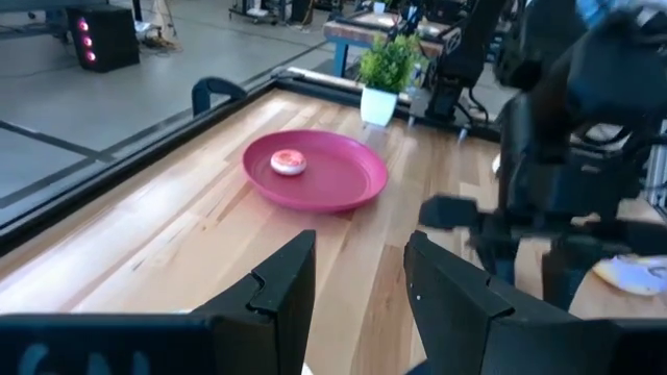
Seen from the camera, the red plate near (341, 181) lies at a depth of 47.5 cm.
